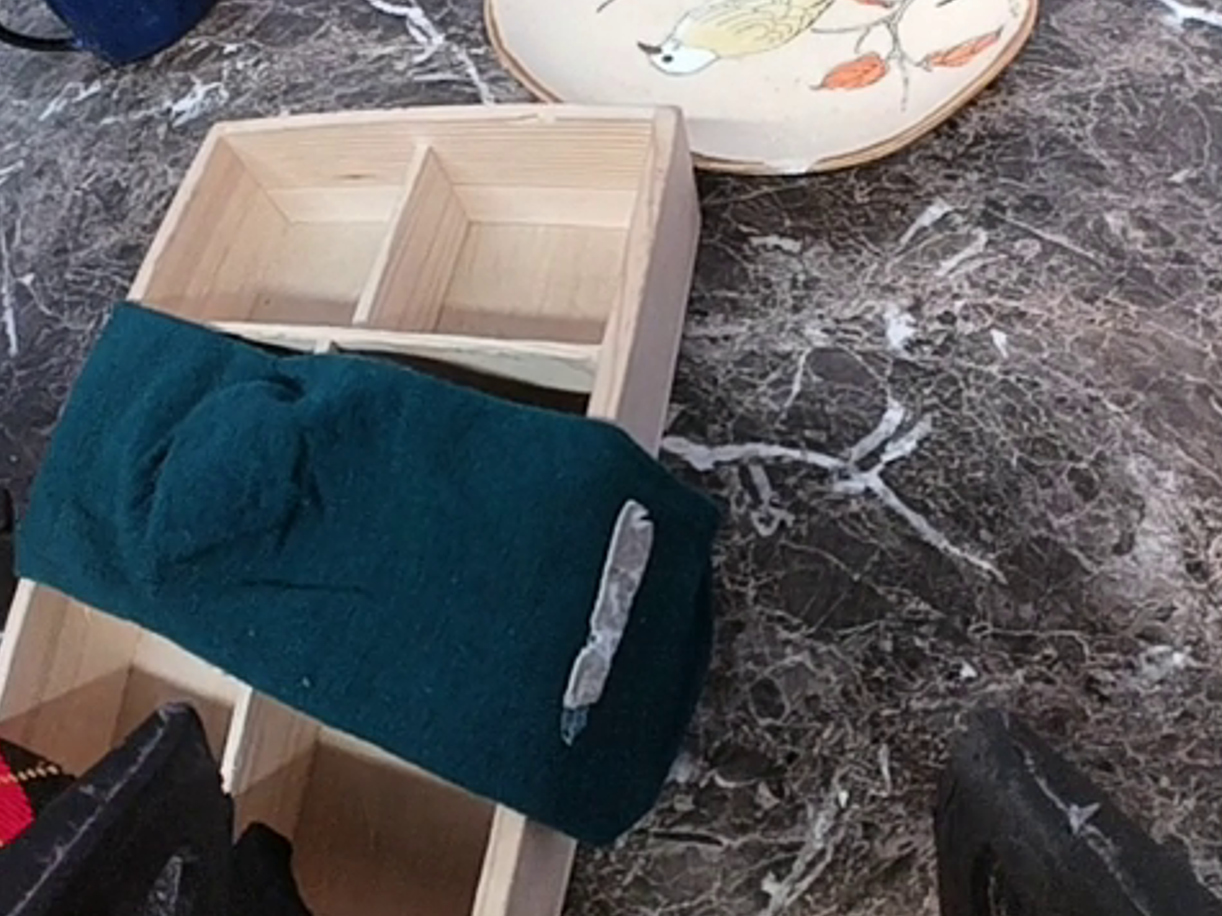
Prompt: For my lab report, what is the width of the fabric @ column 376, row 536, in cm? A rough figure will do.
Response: I'd put it at 8 centimetres.

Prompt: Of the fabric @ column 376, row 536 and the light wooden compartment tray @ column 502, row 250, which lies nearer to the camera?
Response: Closer: the fabric

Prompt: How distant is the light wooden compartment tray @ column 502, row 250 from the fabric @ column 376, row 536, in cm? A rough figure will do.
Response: Just about 13 centimetres.

